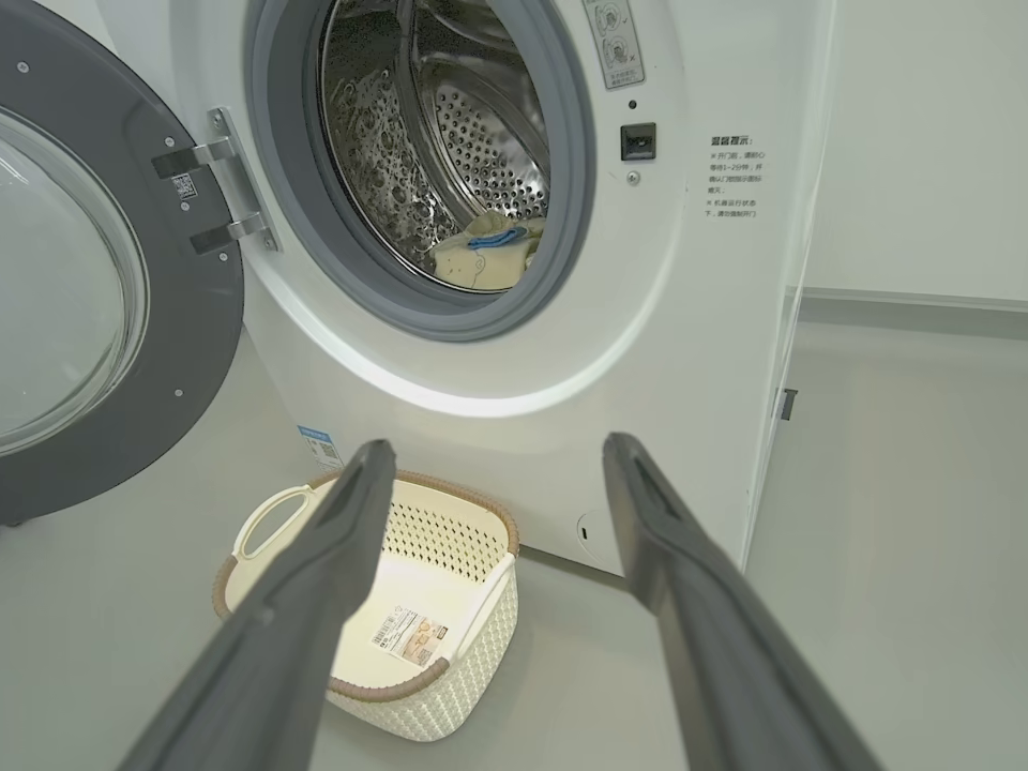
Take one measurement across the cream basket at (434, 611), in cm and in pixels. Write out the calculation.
True span ≈ 22.3 cm
Endpoints: (392, 732), (476, 493)
Apparent span = sqrt((476 - 392)^2 + (732 - 493)^2) = 253 px
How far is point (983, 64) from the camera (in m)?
0.652
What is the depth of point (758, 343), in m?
0.351
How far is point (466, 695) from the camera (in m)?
0.452
